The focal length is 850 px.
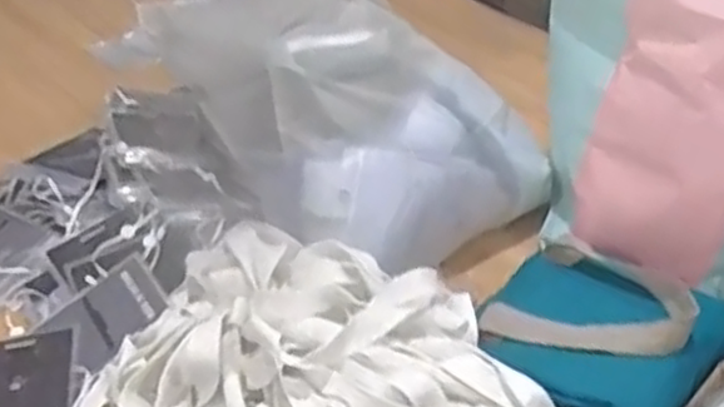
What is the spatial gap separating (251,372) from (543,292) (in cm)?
23.7

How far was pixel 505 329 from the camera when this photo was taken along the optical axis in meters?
0.580

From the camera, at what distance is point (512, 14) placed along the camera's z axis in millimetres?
1267

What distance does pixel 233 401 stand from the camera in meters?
0.530

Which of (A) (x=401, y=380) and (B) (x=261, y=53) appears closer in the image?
(A) (x=401, y=380)

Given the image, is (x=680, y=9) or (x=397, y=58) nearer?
(x=680, y=9)

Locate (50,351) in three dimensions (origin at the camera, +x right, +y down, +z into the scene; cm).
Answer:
(-23.3, 11.2, 65.1)

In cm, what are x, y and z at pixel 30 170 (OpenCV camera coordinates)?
(-31.3, -2.9, 83.8)

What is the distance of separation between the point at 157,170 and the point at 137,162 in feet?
0.067

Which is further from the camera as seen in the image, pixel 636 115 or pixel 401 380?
pixel 636 115

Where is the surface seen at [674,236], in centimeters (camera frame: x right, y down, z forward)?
(24.8, 2.6, 66.3)

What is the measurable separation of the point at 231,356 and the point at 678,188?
36.3 cm

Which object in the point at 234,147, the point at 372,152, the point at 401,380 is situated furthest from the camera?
the point at 234,147

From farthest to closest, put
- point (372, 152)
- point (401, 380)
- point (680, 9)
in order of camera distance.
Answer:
point (372, 152) > point (680, 9) > point (401, 380)

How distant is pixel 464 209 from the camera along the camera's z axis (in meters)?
0.711

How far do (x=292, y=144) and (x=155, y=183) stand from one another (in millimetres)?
148

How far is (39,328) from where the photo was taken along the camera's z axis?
0.687 metres

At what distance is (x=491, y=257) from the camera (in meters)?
0.764

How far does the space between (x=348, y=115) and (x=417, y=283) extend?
20.5cm

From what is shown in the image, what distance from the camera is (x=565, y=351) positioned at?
1.849 feet

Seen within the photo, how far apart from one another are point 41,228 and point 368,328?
0.389 m

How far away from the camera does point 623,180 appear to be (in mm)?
672

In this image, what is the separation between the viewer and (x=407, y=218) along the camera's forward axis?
0.685 m
